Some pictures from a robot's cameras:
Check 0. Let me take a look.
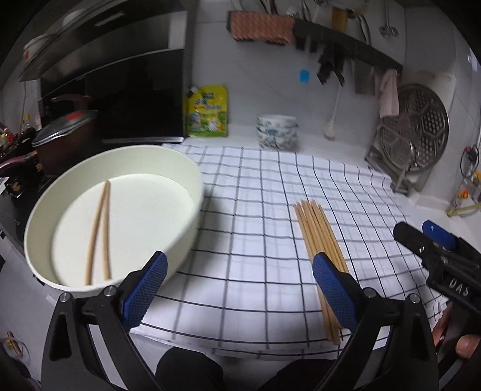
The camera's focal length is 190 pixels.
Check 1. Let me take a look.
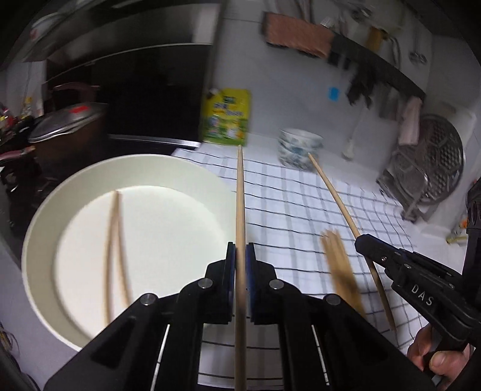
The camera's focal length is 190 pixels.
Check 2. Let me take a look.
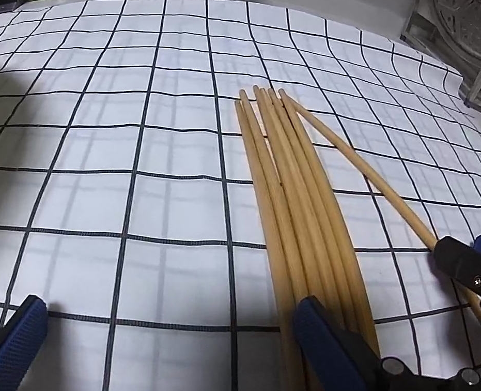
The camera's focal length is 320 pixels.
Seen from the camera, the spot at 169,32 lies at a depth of 28 cm.
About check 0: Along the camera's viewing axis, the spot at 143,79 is 41 cm out.
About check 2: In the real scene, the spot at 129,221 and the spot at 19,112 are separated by 12 cm, point to point.
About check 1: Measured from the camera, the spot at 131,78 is 38 cm away.
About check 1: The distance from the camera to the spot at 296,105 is 48 cm.
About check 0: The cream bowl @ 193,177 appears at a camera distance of 26 cm.
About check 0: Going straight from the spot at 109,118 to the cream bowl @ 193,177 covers 52 cm.
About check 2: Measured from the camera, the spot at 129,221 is 14 cm away.
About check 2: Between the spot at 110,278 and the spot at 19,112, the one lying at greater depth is the spot at 19,112.
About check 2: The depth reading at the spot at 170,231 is 14 cm.
